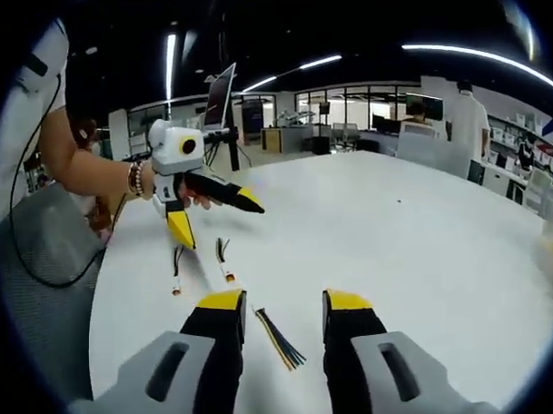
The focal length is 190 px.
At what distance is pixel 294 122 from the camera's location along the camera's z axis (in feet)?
18.25

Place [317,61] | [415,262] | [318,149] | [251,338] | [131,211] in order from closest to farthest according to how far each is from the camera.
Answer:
[251,338]
[415,262]
[131,211]
[317,61]
[318,149]

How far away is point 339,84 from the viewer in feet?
15.56

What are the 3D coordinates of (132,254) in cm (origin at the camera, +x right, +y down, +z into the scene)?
(-24.2, 7.8, 24.8)

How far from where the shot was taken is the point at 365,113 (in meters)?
4.84

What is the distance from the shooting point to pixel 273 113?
19.108ft

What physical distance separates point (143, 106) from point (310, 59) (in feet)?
17.87

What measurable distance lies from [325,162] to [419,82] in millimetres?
5606

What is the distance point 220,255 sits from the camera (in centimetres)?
25.2

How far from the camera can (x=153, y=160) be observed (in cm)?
23.5

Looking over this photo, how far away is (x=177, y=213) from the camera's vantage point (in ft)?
0.76

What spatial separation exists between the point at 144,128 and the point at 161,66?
250.4 cm

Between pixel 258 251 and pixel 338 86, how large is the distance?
626.6 cm

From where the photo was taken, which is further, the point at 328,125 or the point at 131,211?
the point at 328,125

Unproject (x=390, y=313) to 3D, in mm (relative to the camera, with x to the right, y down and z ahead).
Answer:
(112, 106, 145)

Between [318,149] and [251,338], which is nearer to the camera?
[251,338]

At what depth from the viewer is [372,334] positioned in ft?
0.19

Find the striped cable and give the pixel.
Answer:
[278,340]
